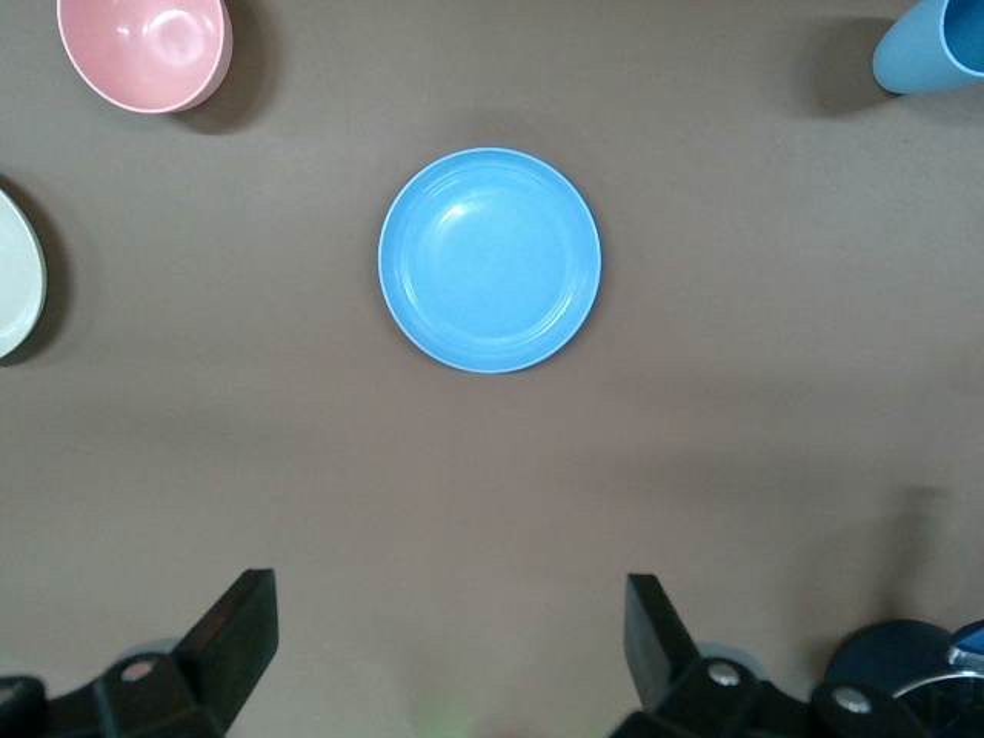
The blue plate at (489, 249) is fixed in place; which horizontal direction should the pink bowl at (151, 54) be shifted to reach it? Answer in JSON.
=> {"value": "right"}
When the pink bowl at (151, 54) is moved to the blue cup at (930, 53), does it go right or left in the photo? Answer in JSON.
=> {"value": "right"}
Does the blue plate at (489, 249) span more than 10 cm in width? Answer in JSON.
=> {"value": true}
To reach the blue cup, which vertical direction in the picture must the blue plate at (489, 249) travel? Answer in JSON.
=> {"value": "up"}
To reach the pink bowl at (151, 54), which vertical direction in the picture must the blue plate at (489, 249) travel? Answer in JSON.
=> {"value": "up"}
